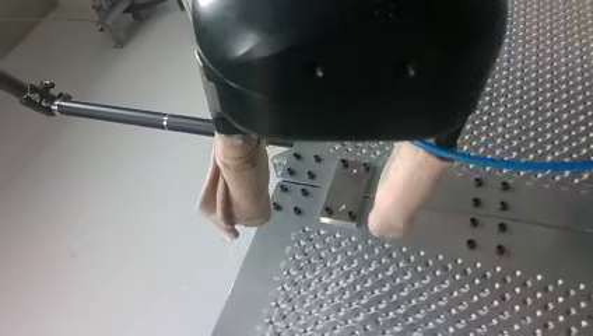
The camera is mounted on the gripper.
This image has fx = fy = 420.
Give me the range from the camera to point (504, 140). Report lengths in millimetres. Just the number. 569
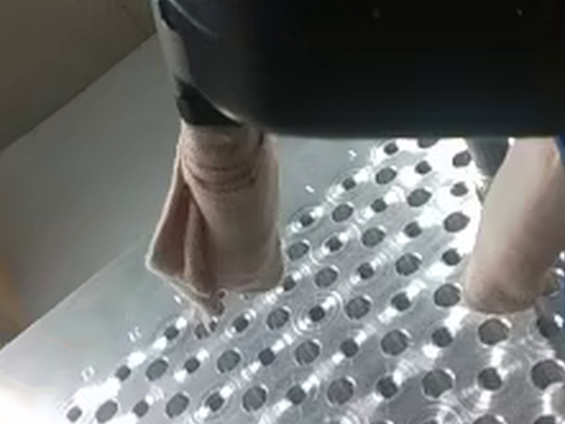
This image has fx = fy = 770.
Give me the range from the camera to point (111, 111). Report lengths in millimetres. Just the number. 2153
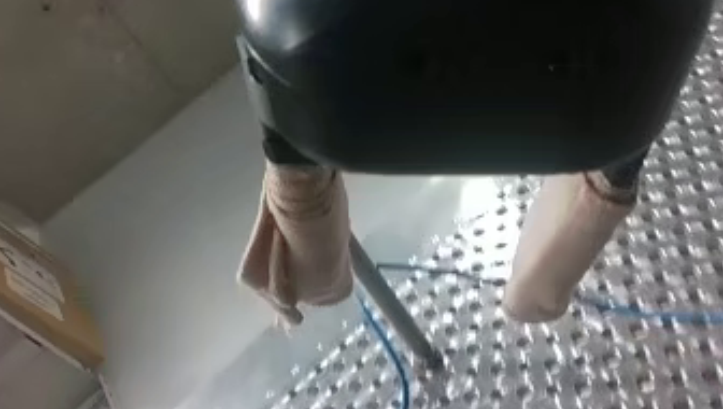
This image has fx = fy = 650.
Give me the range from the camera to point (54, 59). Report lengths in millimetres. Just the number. 2211
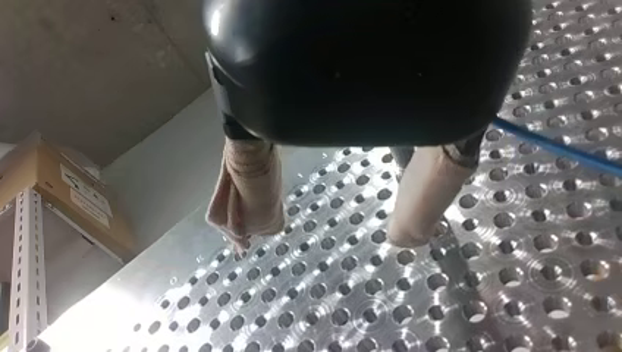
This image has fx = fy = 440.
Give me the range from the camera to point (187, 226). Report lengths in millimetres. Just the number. 303
